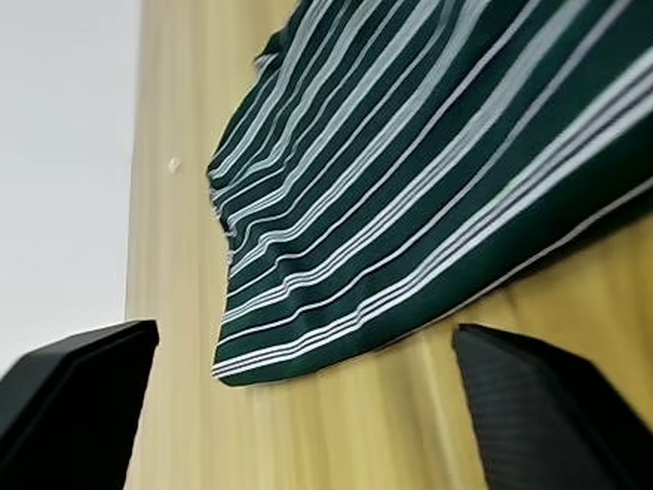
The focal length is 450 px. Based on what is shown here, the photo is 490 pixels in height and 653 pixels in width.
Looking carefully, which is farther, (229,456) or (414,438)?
(229,456)

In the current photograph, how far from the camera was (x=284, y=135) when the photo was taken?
29.9 centimetres

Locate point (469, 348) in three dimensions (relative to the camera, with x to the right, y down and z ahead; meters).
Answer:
(0.029, 0.021, 0.092)

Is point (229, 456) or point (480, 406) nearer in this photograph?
point (480, 406)

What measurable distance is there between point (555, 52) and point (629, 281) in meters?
0.072

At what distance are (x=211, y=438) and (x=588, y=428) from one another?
31.4cm

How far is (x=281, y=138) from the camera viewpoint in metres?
0.302

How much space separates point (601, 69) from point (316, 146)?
15.0 centimetres

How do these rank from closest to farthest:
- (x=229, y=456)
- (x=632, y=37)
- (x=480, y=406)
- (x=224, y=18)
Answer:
(x=480, y=406) → (x=632, y=37) → (x=229, y=456) → (x=224, y=18)

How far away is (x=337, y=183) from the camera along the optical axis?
23.6 centimetres

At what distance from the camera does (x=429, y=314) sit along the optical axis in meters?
0.169

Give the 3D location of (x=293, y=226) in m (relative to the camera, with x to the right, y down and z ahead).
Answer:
(-0.020, -0.010, 0.261)

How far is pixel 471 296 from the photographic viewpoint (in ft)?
0.515

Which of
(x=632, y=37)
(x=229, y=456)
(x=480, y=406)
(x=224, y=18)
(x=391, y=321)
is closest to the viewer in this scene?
(x=480, y=406)

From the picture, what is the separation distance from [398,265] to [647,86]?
0.303 ft

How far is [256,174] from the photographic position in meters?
0.324

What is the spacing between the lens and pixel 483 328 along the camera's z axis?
9.1 centimetres

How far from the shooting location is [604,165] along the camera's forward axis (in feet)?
0.437

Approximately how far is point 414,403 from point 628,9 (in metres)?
0.137

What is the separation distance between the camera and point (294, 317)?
24.0 cm

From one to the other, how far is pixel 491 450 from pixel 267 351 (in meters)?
0.186

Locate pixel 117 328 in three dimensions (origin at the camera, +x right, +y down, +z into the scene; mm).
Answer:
(-39, 16, 80)

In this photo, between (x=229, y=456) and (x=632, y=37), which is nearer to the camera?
(x=632, y=37)
